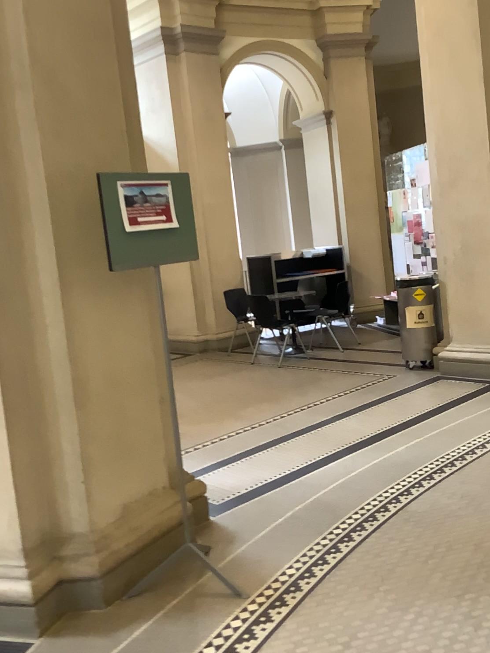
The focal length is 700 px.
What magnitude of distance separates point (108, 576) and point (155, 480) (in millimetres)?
463

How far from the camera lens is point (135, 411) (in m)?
3.31

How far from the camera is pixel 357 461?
443 cm

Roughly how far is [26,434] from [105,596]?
764 mm

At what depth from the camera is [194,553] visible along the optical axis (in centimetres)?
338

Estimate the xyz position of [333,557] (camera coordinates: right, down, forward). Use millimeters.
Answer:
(400, 1038, 3213)

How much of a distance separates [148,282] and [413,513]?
1.76 metres

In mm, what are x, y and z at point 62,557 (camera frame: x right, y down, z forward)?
(-779, 982, 3073)

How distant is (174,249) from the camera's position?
122 inches

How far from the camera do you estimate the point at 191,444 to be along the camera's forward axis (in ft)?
16.6

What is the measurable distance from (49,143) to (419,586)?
2384 mm

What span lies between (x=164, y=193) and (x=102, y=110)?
57 centimetres

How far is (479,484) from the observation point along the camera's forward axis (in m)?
3.83

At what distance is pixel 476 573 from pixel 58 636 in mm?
1699

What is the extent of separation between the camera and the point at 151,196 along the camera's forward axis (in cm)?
298

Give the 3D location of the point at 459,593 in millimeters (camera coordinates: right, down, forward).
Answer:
(842, 1046, 2794)

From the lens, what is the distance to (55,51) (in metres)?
2.98

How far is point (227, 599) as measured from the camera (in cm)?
296
